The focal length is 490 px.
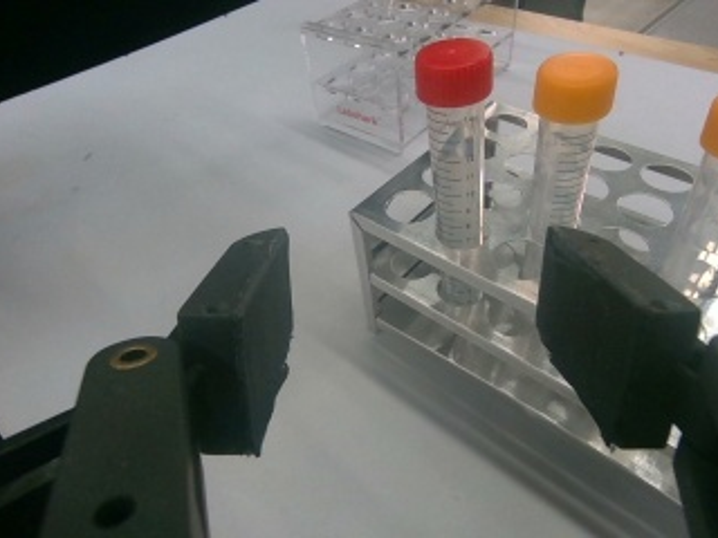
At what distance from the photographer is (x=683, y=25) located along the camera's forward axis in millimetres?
2044

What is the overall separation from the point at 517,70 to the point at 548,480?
0.34 m

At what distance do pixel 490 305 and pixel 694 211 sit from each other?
0.07 m

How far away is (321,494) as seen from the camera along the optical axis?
0.19 metres

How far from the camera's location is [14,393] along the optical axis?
0.23 m

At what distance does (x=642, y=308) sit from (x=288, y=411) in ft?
0.55

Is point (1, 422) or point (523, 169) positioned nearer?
point (523, 169)

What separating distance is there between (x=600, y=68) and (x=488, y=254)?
0.212 ft

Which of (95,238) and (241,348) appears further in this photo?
(95,238)

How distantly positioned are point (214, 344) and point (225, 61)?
1.501 feet

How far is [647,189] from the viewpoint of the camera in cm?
17.5

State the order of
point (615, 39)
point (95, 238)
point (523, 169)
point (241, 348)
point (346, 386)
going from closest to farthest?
point (241, 348), point (523, 169), point (346, 386), point (95, 238), point (615, 39)

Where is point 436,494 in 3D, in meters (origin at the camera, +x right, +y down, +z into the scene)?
(0.029, 0.084, 0.181)

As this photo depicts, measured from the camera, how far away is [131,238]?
0.30 metres

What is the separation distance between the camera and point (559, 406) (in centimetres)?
18.2

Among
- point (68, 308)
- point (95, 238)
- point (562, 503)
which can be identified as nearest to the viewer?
point (562, 503)

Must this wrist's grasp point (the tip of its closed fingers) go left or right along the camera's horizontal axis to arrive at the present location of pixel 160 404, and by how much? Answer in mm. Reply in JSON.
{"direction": "left", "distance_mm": 39}

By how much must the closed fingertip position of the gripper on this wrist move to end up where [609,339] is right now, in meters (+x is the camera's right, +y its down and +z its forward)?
(0.027, 0.005, -0.034)

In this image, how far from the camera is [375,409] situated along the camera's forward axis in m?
0.21

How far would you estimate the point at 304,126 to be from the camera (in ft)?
1.23

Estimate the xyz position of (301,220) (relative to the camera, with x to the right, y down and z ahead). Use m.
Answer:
(-0.034, -0.029, 0.297)

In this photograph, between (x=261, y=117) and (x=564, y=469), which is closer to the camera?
(x=564, y=469)

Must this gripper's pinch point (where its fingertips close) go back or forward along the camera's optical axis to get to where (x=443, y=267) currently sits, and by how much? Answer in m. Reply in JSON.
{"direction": "forward", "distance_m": 0.055}

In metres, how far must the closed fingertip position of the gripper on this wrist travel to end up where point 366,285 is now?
0.10

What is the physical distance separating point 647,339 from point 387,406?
148mm

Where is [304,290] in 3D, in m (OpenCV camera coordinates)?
(-0.028, 0.011, 0.259)

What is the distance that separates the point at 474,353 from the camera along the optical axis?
7.89 inches
